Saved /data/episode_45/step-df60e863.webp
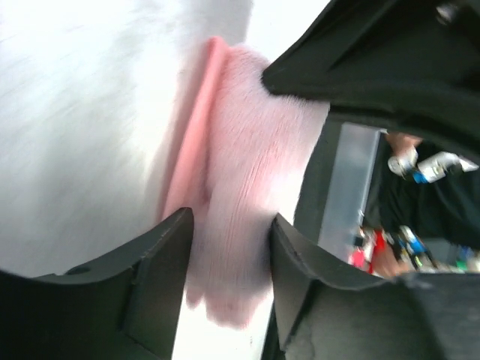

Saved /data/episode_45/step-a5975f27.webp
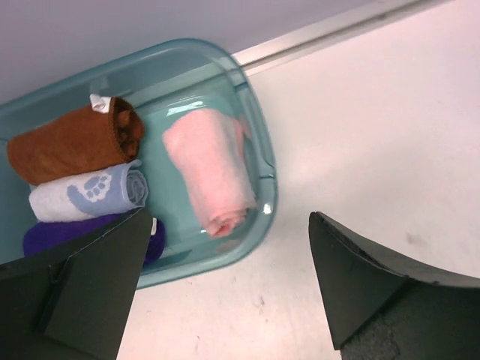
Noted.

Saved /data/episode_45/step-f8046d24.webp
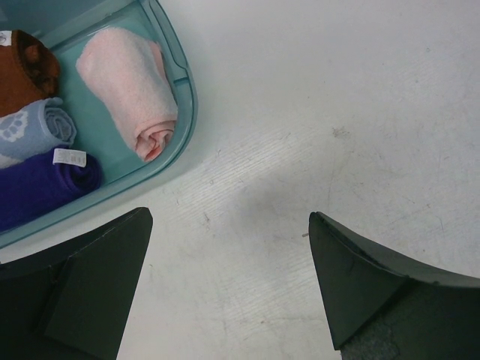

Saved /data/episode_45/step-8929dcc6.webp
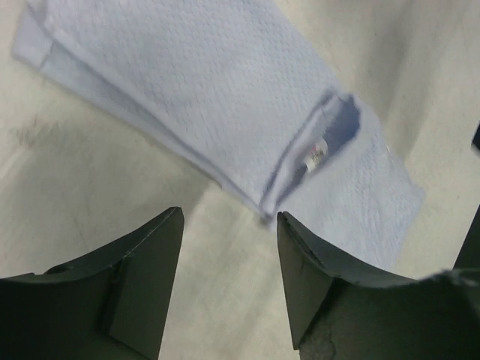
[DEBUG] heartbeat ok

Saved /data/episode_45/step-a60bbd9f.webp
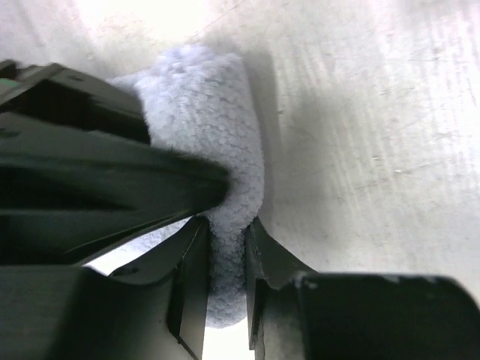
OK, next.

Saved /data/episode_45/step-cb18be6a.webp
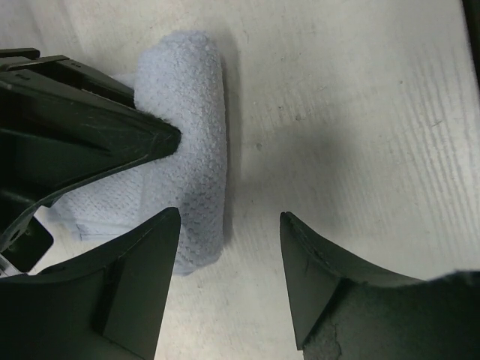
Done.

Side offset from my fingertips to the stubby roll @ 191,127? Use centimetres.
Left by 2.0 centimeters.

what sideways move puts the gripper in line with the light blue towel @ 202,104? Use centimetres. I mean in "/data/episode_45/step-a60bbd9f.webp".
Left by 1.0 centimeters.

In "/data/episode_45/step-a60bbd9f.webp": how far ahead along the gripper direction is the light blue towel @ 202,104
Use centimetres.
1.6 centimeters.

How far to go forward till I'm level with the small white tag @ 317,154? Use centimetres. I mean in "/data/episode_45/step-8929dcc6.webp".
9.0 centimeters.

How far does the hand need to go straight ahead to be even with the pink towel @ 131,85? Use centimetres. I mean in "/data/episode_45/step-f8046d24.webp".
19.0 centimeters.

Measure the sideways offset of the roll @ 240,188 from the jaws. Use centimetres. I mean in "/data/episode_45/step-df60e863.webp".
Right by 0.6 centimeters.

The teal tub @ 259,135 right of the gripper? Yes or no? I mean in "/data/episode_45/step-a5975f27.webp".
Yes.

